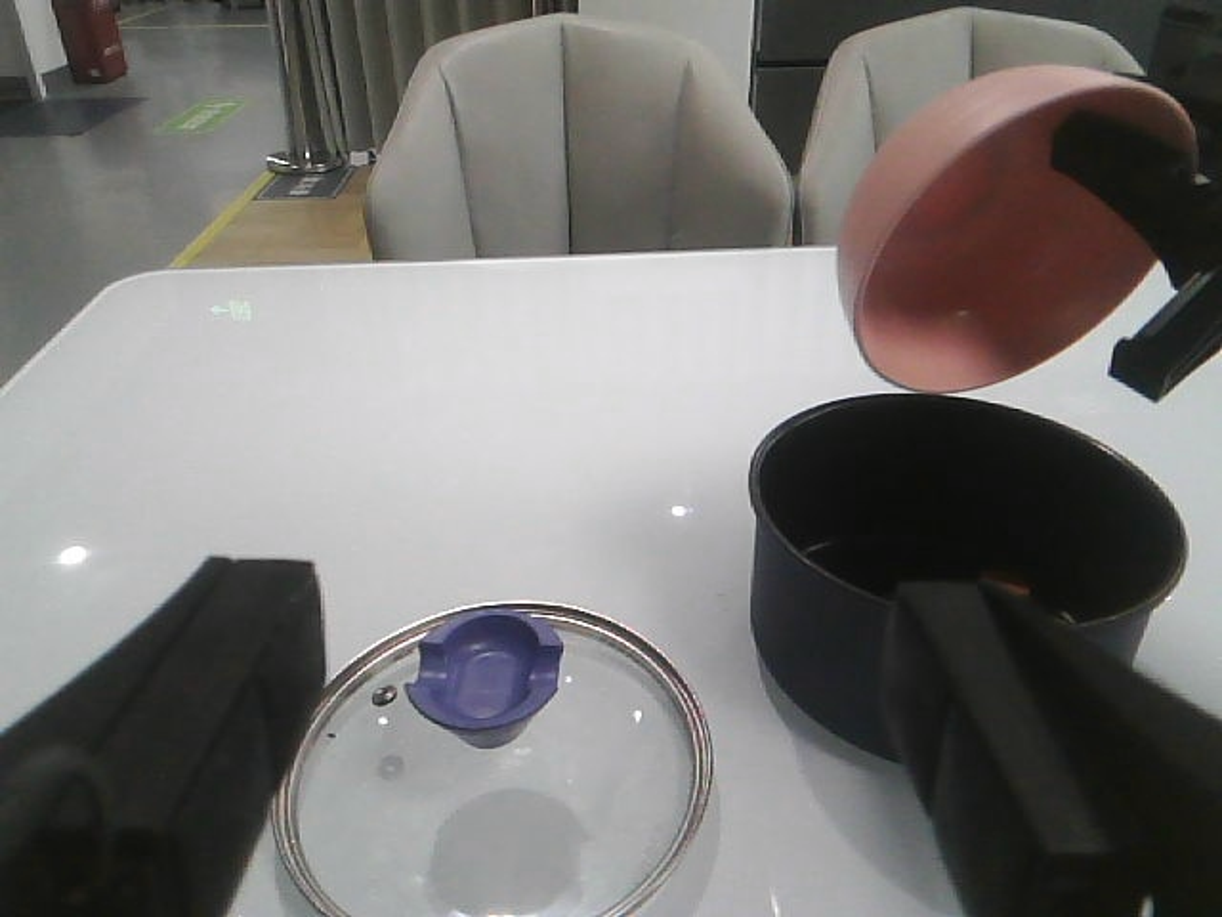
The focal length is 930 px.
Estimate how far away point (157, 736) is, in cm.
7.3
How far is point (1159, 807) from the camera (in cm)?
6.7
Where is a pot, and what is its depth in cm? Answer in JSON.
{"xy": [955, 554], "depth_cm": 48.7}
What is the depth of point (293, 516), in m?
0.54
